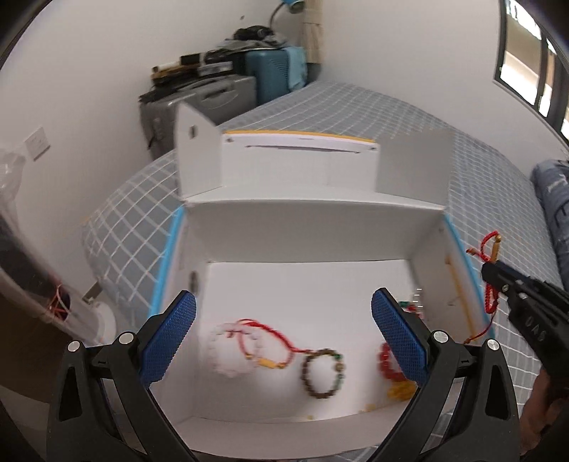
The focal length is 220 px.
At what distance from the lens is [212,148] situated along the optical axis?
1.138 ft

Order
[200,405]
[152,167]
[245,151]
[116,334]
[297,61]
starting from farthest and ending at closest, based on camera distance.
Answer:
[297,61], [116,334], [152,167], [245,151], [200,405]

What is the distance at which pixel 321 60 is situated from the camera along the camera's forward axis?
95.2 centimetres

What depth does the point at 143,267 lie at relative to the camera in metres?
0.30

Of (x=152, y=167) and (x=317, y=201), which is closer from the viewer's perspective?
(x=317, y=201)

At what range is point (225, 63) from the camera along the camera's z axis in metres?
0.67

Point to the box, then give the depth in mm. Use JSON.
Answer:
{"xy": [313, 227], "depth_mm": 259}

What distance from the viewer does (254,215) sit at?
0.24 meters

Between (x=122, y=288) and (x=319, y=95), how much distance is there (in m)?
1.05

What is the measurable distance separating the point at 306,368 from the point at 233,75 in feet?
3.32

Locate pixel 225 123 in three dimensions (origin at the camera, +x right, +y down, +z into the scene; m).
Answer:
(-0.194, -0.375, 0.662)

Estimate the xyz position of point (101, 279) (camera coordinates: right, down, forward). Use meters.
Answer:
(-0.352, 0.089, 0.309)

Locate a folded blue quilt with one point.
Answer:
[555,198]

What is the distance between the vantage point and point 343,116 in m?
0.77

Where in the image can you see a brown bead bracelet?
[323,372]

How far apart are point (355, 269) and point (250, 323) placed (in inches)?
6.75

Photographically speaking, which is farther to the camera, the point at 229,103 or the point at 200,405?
the point at 229,103

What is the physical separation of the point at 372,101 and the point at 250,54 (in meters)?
0.61

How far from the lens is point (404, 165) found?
13.45 inches

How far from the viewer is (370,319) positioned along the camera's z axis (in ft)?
0.87
